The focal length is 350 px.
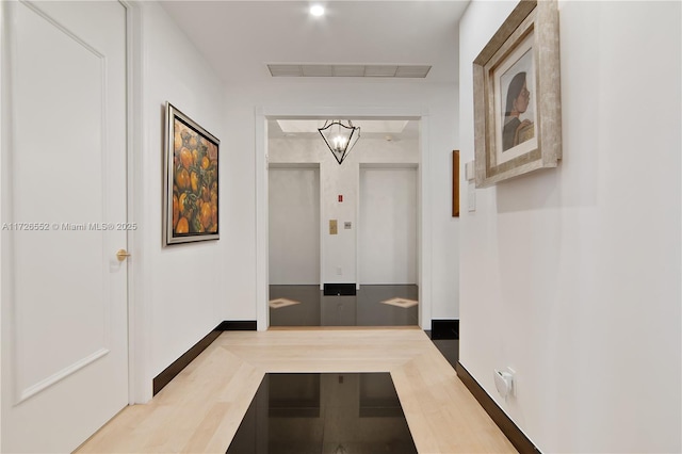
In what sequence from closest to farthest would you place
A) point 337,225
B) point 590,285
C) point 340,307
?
point 590,285, point 340,307, point 337,225

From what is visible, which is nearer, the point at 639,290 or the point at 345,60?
the point at 639,290

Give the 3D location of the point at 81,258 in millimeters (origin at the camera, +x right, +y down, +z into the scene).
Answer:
(-1290, 156, 1762)

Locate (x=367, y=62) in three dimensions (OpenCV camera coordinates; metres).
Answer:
(0.24, -1.51, 3.24)

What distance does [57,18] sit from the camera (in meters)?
1.61

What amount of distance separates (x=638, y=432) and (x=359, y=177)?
5.58 meters

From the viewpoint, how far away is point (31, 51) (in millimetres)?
1476

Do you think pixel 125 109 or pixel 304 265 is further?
pixel 304 265

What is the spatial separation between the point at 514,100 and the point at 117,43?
2.21m

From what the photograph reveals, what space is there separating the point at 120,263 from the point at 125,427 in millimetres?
893

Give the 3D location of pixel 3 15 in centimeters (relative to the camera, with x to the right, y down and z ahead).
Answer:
(-130, -81, 136)

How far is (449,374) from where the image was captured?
2.59 meters

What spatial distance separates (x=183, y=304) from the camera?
2.77 metres

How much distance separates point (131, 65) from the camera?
7.06 ft

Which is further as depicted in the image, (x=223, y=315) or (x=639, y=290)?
(x=223, y=315)

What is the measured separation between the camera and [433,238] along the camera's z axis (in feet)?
12.2

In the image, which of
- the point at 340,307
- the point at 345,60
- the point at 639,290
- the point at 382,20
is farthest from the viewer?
the point at 340,307

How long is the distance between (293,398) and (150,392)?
89 centimetres

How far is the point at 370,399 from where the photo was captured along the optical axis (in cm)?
223

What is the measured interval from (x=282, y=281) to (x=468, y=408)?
15.8 feet

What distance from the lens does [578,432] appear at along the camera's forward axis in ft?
4.15

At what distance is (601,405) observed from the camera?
45.4 inches

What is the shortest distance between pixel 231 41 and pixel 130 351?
7.90 feet
